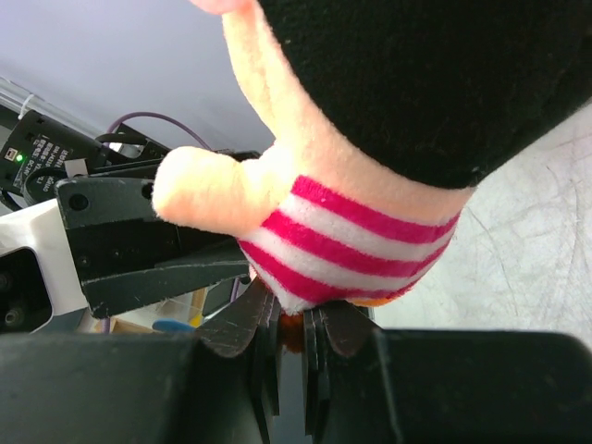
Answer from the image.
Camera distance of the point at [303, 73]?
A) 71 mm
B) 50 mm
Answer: A)
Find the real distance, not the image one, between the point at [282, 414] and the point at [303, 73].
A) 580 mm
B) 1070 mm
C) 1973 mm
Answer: A)
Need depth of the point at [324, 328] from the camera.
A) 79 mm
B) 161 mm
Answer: A)
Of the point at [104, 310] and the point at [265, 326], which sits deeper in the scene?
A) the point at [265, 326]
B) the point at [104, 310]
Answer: B)
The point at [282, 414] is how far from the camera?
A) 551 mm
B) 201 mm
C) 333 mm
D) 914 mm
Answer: A)
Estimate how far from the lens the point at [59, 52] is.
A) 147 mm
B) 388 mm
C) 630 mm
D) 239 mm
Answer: C)
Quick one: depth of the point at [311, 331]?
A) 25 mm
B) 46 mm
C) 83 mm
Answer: C)
